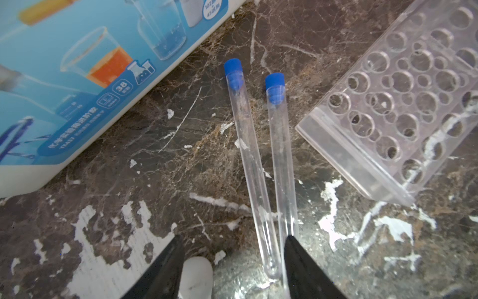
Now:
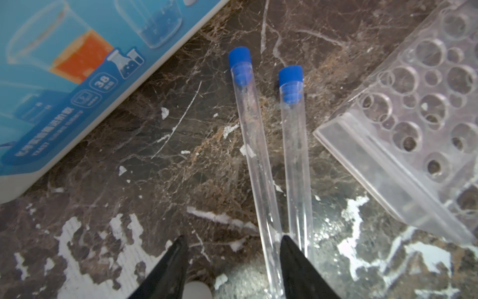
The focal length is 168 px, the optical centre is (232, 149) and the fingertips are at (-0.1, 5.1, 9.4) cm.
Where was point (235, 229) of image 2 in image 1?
[231, 210]
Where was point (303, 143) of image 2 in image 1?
[287, 136]
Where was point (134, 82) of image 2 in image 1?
[145, 87]
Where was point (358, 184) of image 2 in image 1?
[334, 169]
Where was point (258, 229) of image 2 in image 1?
[251, 210]
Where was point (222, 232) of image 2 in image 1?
[220, 214]
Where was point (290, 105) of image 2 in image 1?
[275, 105]
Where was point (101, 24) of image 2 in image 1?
[126, 42]
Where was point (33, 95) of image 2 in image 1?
[71, 95]
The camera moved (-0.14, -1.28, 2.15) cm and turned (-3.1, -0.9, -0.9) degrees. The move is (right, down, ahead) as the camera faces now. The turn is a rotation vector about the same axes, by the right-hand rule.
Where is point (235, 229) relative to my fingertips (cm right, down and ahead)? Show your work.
Same point in image 1: (231, 210)
Lens distortion: small
With the camera's turn undone = (231, 210) rotated by (3.1, 0.9, 0.9) degrees = (233, 200)
Shift in y = 200 − 229 = -29 px
Pixels from centre = 200 − 149 = 51 px
Depth = (focal length × move down − pixels from centre × move ahead) ÷ shift = (168 × (-1.28) − 51 × 2.15) ÷ (-29) = (-215.04 − 109.65) ÷ (-29) = -324.69 ÷ (-29) = 11.2 cm
Right of the camera ≈ 0.2 cm
Down from the camera ≈ 5.0 cm
Offset = (right, down, depth) − fingertips = (0.2, 5.0, 11.2) − (-0.1, 5.1, 9.4) = (0.3, -0.1, 1.8) cm
Between the fingers? no
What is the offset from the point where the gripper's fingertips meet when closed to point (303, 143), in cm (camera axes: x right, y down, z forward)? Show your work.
Same point in image 1: (287, 136)
Lens distortion: small
With the camera's turn undone = (287, 136) rotated by (3.1, 0.9, 0.9) degrees = (291, 128)
Shift in y = 128 − 143 = -15 px
Pixels from centre = 128 − 149 = -21 px
Depth = (focal length × move down − pixels from centre × move ahead) ÷ shift = (168 × (-1.28) − (-21) × 2.15) ÷ (-15) = (-215.04 − (-45.15)) ÷ (-15) = -169.89 ÷ (-15) = 11.3 cm
Right of the camera = (x − centre x) × depth ÷ focal length = (303 − 232) × 11.3 ÷ 168 = 4.8 cm
Down from the camera = (y − centre y) × depth ÷ focal length = (143 − 149) × 11.3 ÷ 168 = -0.4 cm
Offset = (right, down, depth) − fingertips = (4.8, -0.4, 11.3) − (-0.1, 5.1, 9.4) = (4.9, -5.5, 1.9) cm
Between the fingers? no
